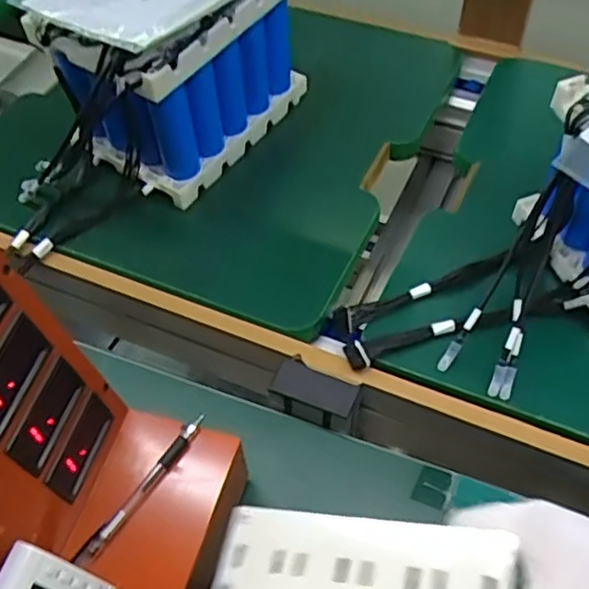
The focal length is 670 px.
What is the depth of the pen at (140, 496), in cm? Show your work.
Edges: (202, 417), (77, 566)
Physical span across the line of sight ≈ 15.4 cm
Span in the image = √((202 − 77)² + (566 − 417)²) = 194 px
Distance = focal length × physical span ÷ span in the image = 670 × 15.4 ÷ 194 = 53.2 cm
